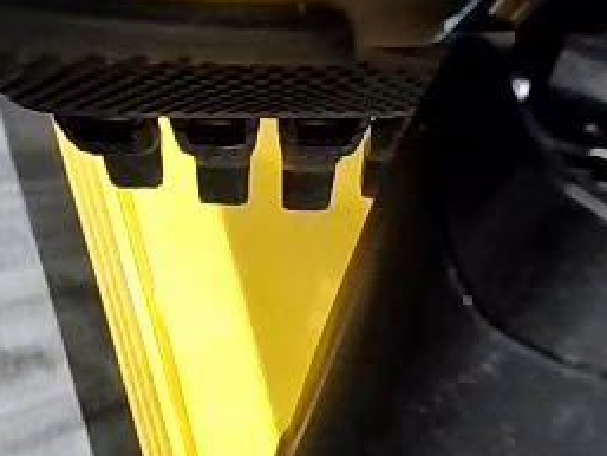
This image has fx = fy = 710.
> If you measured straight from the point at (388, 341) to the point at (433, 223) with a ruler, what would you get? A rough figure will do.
0.01 metres
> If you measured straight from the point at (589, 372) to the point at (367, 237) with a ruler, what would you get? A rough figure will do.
0.02 metres
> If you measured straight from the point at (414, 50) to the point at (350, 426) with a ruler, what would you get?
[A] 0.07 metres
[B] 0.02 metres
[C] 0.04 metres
[C] 0.04 metres
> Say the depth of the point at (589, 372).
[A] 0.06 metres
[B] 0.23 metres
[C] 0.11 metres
[A] 0.06 metres
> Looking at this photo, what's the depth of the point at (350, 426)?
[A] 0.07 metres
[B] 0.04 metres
[A] 0.07 metres
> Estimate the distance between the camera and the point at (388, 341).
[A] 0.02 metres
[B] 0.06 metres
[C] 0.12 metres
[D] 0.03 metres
[B] 0.06 metres
